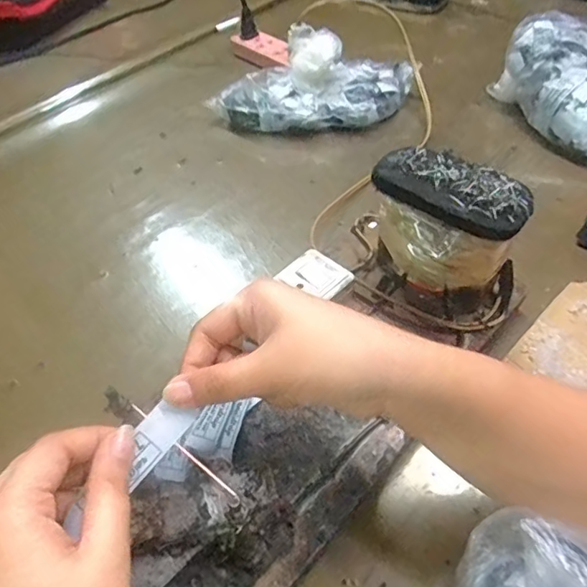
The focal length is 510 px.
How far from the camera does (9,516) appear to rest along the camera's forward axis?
187 millimetres

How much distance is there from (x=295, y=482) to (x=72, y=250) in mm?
332

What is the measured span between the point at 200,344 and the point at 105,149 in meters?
0.433

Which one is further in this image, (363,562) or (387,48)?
(387,48)

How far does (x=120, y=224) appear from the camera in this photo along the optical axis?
52.3cm

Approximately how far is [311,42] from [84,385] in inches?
17.33

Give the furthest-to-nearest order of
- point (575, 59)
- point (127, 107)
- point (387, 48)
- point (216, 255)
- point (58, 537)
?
point (387, 48) > point (127, 107) > point (575, 59) > point (216, 255) > point (58, 537)

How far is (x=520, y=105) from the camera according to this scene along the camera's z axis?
580mm

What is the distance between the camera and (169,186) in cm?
56.2

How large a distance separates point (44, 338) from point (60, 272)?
79 mm

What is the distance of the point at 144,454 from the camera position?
24.3 cm

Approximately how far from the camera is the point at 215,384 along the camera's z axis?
243mm

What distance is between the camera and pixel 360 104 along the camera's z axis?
1.914ft

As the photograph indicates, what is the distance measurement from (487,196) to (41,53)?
0.770 meters

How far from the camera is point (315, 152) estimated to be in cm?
58.9

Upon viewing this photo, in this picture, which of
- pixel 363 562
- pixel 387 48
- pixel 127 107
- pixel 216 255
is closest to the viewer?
pixel 363 562

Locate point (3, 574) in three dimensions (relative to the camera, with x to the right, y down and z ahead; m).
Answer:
(-0.099, 0.096, 0.176)

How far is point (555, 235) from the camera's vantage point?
47.2cm

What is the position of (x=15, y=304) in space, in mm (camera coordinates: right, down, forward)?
(-252, 10, 467)

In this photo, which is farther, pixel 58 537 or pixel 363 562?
pixel 363 562

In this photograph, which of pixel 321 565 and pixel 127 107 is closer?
pixel 321 565

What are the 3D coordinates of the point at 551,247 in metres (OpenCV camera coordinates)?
(0.230, -0.041, 0.459)

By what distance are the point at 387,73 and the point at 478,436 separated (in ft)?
1.654
